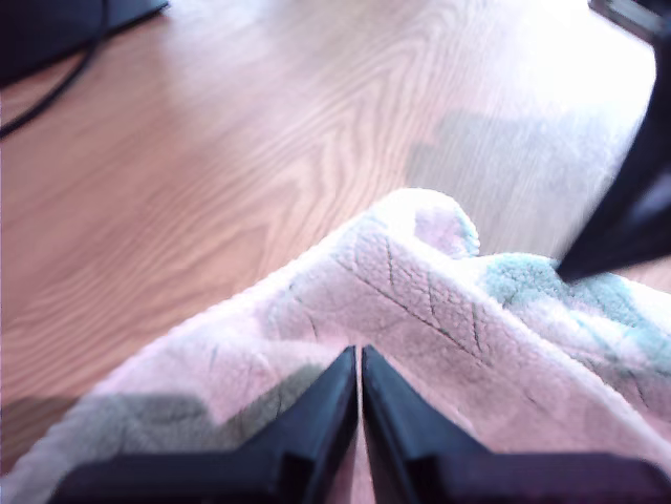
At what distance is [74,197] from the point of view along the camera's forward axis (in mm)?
222

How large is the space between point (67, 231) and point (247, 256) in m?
0.079

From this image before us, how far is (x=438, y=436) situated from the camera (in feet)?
0.274

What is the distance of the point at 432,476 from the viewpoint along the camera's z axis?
5.8 centimetres

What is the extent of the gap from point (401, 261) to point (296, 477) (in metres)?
0.120

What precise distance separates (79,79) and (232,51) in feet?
0.311

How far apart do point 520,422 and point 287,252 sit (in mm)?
122

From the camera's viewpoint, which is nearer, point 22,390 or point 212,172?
point 22,390

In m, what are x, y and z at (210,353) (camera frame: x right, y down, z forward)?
(-0.047, 0.034, 0.168)

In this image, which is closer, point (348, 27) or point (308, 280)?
point (308, 280)

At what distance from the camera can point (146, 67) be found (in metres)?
0.288

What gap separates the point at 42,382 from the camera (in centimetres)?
17.1

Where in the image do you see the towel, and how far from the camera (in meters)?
(440, 316), 0.173 meters

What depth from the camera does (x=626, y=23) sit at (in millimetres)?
185

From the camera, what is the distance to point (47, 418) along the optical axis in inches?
6.46

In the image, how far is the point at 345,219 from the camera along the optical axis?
0.245m

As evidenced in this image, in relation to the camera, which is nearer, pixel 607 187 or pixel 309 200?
pixel 607 187

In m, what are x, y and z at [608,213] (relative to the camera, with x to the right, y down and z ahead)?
(0.088, -0.015, 0.158)
